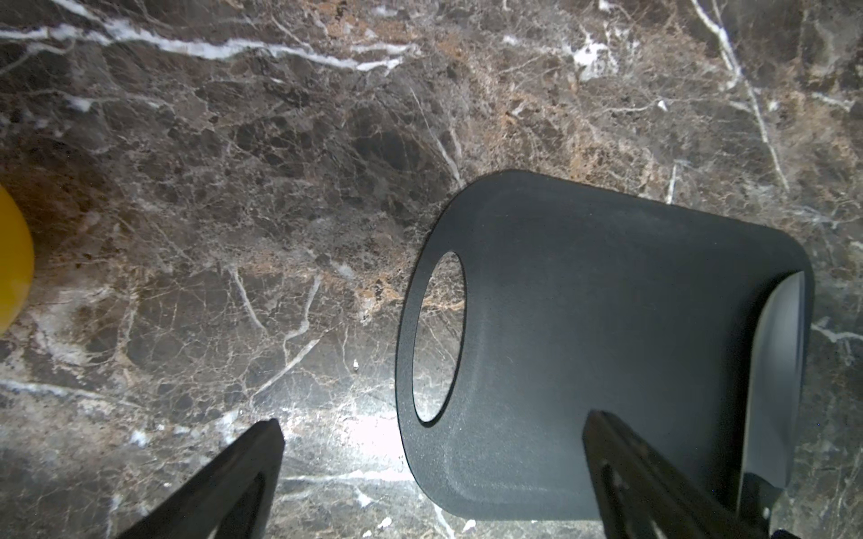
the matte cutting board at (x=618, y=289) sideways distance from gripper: Right: 13.5 cm.
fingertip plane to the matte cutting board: 11.7 cm.
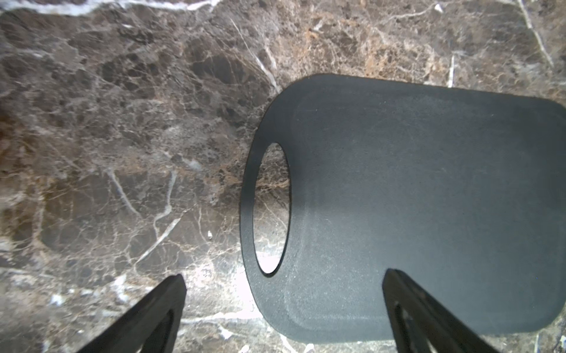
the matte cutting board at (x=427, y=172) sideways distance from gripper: Right: 13.3 cm.
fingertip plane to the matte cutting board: 9.5 cm.
